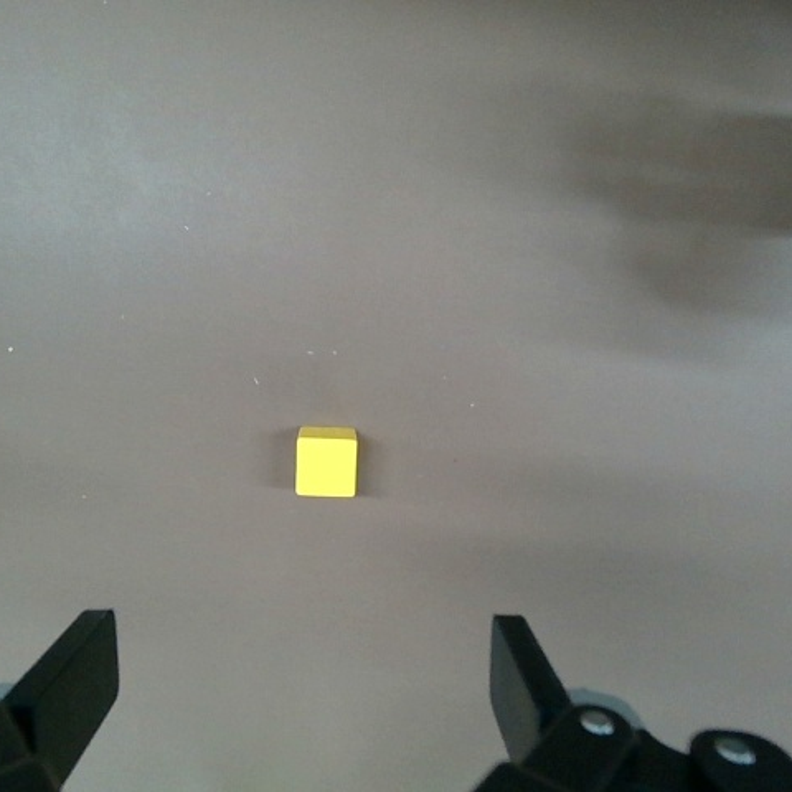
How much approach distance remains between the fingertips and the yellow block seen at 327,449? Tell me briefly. Still 36.4 cm.
